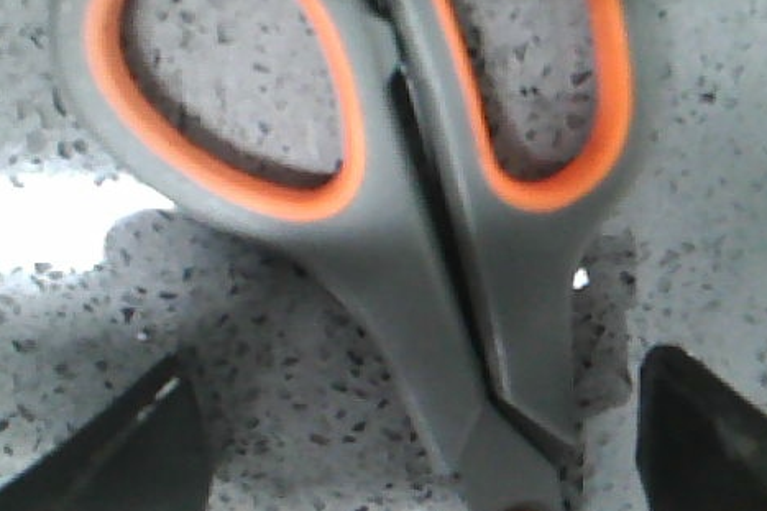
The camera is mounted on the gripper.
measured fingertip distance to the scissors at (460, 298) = 1.7 cm.
